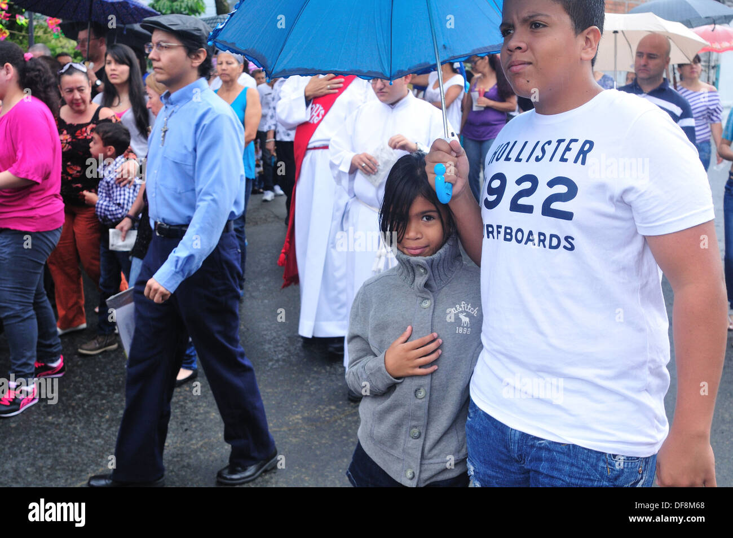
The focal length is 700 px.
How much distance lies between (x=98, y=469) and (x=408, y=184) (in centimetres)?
246

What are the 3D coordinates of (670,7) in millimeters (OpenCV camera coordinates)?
(3233, -2786, 7461)

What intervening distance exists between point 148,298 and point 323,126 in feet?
6.66

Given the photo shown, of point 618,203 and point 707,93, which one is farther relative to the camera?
point 707,93

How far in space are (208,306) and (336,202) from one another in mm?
1569

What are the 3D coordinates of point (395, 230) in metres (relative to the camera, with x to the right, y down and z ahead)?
(0.09, -0.12, 2.12)

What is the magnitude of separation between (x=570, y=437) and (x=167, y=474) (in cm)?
248

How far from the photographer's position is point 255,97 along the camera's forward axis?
236 inches

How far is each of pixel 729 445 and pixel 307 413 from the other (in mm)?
2370

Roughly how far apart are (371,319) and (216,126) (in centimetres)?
146

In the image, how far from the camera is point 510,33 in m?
1.73

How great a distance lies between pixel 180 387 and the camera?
4.55 meters

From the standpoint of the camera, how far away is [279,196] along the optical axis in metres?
11.0

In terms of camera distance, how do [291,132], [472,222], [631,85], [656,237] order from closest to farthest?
[656,237], [472,222], [631,85], [291,132]

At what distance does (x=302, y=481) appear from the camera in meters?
3.43

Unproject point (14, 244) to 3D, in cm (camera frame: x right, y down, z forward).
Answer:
(-208, -15, 414)

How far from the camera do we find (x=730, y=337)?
5340 millimetres

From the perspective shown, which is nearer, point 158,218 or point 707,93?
point 158,218

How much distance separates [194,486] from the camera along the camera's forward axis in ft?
11.1

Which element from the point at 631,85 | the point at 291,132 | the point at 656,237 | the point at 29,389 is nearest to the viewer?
the point at 656,237

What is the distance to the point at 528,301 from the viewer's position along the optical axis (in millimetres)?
1656

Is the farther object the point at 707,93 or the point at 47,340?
the point at 707,93

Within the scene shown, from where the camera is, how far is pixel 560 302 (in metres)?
1.61
